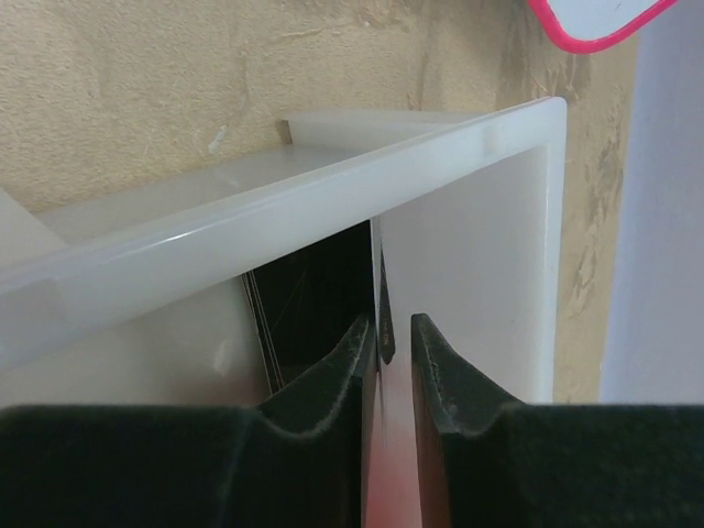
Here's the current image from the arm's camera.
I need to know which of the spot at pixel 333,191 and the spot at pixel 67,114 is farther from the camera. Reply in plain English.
Of the spot at pixel 333,191 and the spot at pixel 67,114, the one farther from the camera is the spot at pixel 67,114.

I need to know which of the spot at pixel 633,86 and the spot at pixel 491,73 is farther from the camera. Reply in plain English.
Of the spot at pixel 633,86 and the spot at pixel 491,73, the one farther from the camera is the spot at pixel 633,86.

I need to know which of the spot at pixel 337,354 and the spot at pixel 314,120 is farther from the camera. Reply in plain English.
Of the spot at pixel 337,354 and the spot at pixel 314,120, the one farther from the camera is the spot at pixel 314,120.

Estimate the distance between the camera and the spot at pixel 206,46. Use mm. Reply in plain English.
The range from the camera to the spot at pixel 206,46 is 138 millimetres.

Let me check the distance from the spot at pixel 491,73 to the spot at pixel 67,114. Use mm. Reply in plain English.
The actual distance between the spot at pixel 491,73 and the spot at pixel 67,114 is close to 176 millimetres.

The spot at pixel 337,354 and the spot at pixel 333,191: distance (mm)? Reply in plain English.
distance from the spot at pixel 337,354 to the spot at pixel 333,191 is roughly 40 millimetres

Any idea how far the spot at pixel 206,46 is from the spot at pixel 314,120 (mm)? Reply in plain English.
Straight-line distance, the spot at pixel 206,46 to the spot at pixel 314,120: 35 millimetres.

